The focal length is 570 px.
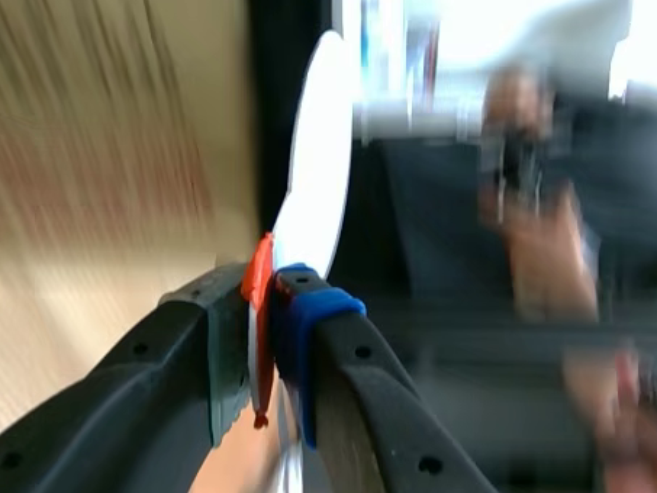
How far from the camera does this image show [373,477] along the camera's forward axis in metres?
0.064

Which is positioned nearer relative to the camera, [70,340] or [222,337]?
[222,337]

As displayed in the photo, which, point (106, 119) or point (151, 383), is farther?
point (106, 119)

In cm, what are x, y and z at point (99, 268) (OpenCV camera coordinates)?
(-6.9, 0.7, 16.9)

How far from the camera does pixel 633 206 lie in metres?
0.887

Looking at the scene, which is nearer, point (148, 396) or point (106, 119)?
point (148, 396)

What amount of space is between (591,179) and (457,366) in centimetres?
36.4

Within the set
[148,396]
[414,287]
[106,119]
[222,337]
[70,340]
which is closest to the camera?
[148,396]

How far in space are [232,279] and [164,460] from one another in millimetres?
38

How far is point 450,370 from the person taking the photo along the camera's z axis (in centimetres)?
81.4

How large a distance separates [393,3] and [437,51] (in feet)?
1.048

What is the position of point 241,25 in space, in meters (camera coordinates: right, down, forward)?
(-0.016, -0.042, 0.109)

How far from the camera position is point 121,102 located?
12.5 centimetres

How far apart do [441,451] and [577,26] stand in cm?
262.0

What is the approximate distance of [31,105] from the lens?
12.8 centimetres

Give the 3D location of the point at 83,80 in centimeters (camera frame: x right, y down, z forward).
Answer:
(-5.3, -3.6, 12.2)

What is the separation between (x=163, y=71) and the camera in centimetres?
11.9

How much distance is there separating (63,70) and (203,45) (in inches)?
1.29

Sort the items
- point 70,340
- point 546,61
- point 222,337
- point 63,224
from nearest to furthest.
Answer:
1. point 222,337
2. point 63,224
3. point 70,340
4. point 546,61

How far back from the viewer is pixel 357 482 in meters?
0.071

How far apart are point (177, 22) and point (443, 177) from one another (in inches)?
28.29

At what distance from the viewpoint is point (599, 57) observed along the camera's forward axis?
231.0cm

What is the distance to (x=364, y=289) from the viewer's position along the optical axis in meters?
0.843
